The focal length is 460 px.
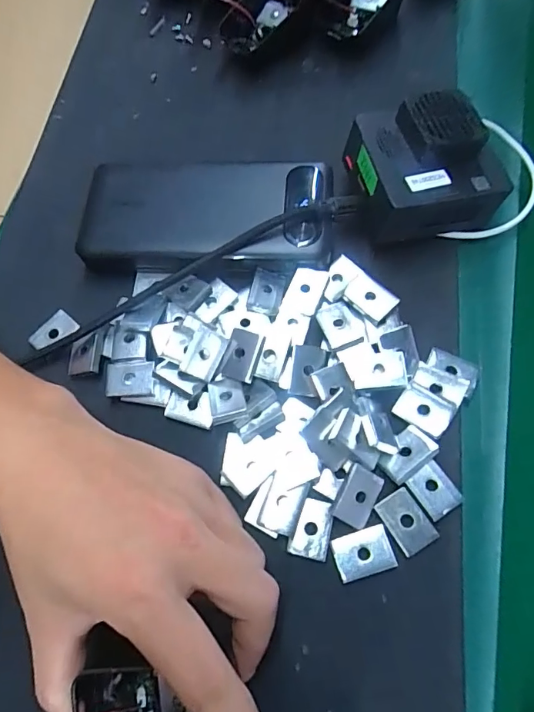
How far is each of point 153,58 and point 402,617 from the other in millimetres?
421

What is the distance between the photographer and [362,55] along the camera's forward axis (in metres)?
0.35

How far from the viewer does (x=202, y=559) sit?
0.604 feet

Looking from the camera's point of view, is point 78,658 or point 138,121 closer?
point 78,658

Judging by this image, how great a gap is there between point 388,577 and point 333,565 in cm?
2.6

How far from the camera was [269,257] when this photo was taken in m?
0.28

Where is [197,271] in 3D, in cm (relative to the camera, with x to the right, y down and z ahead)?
(-4.2, -5.0, 27.7)

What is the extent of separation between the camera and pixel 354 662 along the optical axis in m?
0.21

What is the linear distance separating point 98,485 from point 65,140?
0.902ft

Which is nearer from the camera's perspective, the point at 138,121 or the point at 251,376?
the point at 251,376

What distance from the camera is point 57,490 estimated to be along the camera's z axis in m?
0.19

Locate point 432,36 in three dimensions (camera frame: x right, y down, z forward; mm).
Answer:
(125, -240, 348)

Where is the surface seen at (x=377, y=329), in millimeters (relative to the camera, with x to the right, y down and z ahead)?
(62, -15, 262)

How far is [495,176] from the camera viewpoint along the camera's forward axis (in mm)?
262

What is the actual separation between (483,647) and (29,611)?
7.84 inches

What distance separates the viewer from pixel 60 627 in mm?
186

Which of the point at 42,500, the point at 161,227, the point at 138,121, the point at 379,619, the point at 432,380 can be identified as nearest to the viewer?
the point at 42,500

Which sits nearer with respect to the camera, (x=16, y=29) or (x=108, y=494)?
(x=108, y=494)

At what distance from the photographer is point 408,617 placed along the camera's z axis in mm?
218

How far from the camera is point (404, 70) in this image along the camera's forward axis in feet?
1.15

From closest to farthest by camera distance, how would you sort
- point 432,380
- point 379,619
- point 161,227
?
point 379,619, point 432,380, point 161,227

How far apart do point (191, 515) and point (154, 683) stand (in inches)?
3.12

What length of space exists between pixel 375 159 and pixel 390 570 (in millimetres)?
222
